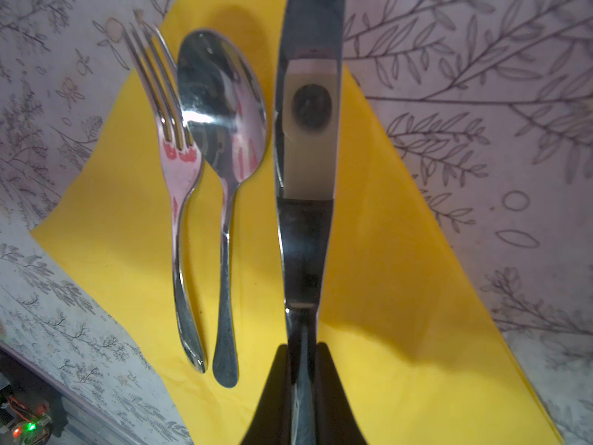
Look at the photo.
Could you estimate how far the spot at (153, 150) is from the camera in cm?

11.2 centimetres

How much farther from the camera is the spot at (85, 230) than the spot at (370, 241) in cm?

5.9 centimetres

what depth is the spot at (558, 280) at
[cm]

7.3 centimetres

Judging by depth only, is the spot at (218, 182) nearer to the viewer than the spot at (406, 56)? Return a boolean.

false

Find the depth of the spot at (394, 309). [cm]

9.4 centimetres

